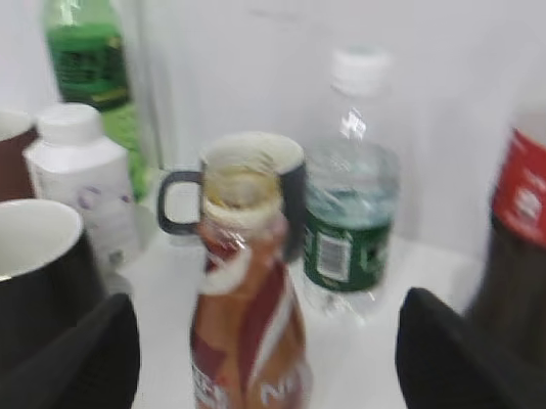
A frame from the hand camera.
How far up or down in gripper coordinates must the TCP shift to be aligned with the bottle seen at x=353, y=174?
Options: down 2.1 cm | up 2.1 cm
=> down 2.1 cm
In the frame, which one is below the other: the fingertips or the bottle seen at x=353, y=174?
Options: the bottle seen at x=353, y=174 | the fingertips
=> the fingertips
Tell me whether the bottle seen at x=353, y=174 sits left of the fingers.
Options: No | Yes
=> No
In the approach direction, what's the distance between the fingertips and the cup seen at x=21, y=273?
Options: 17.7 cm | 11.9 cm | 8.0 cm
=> 11.9 cm
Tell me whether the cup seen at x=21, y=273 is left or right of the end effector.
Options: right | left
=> left
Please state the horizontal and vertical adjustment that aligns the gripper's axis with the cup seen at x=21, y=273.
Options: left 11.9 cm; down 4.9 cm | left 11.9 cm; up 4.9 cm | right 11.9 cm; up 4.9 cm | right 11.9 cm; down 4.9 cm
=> left 11.9 cm; down 4.9 cm
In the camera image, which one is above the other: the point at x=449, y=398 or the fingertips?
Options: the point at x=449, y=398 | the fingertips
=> the fingertips
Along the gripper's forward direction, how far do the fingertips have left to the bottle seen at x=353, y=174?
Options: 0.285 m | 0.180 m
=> 0.180 m
